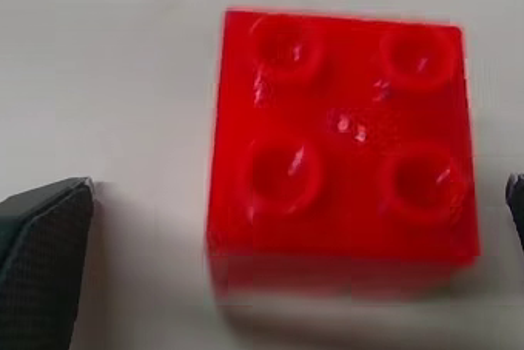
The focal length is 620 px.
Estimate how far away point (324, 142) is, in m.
0.078
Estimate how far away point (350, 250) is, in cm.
7.3
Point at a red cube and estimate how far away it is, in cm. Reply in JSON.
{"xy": [342, 185], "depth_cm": 7.6}
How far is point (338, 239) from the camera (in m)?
0.073
